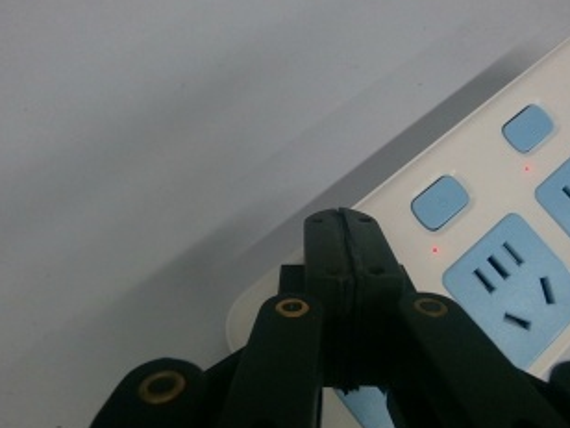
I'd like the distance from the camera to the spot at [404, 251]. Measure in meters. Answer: Its depth is about 0.117 meters.
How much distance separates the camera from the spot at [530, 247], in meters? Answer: Roughly 0.118 meters.
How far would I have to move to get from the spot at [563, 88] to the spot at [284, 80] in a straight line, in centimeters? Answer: About 10.0 centimeters.
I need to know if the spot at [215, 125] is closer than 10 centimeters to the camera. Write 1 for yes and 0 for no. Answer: 0
